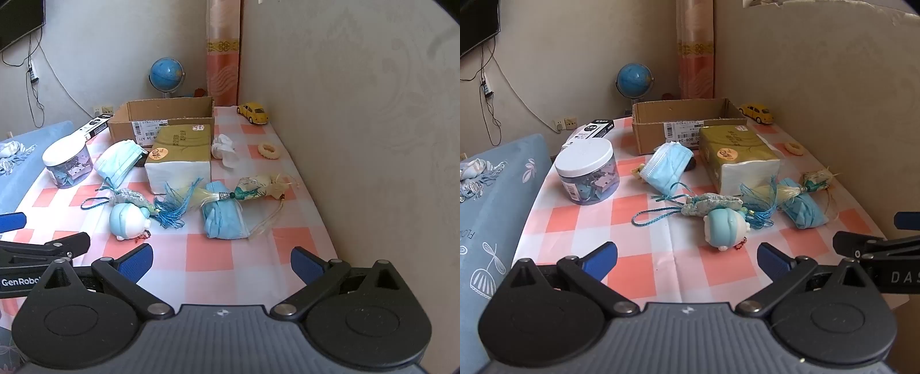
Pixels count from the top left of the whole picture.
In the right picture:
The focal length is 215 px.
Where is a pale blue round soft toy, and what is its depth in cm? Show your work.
Location: (724, 229)
Edges: (725, 208), (728, 247)
Span in pixels = √((728 - 725)² + (247 - 208)²) = 39 px
Actual span ≈ 4.4 cm
Depth = focal length · actual span / span in pixels = 215 · 4.4 / 39 = 24.3 cm
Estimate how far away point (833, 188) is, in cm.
33.0
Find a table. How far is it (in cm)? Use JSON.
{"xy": [727, 270], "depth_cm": 22.5}
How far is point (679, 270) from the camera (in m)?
0.23
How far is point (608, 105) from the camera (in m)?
1.25
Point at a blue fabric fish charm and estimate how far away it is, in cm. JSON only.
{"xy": [713, 204], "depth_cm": 25.5}
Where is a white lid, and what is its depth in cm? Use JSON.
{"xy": [588, 171], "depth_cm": 28.4}
